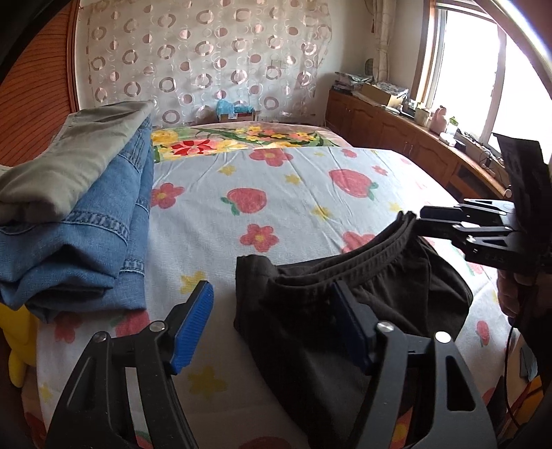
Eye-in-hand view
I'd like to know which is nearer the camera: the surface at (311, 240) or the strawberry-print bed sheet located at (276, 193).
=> The surface at (311, 240)
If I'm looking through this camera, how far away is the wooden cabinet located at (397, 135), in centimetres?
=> 122.7 cm
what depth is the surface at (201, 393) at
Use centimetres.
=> 10.2 cm
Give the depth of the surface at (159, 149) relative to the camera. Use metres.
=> 0.881 m
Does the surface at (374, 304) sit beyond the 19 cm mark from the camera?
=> No
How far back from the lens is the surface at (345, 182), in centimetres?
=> 28.8 cm
